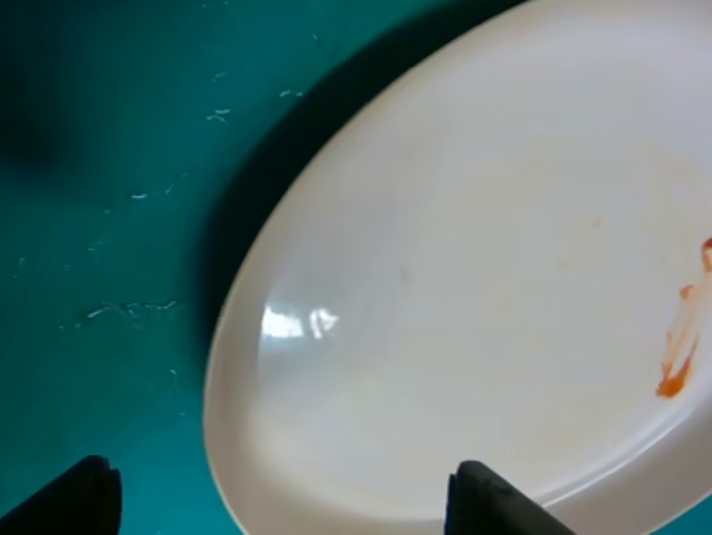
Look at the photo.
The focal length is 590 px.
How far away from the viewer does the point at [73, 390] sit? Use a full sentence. Along the camera's viewing axis, the point at [73, 390] is 14.0 centimeters out.
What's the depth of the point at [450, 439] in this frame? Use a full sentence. Along the camera's viewing axis, the point at [450, 439] is 18.5 centimeters out.
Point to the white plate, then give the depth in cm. [519, 262], 16.0 centimeters
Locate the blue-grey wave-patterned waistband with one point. I can't tell, because I don't see any blue-grey wave-patterned waistband.
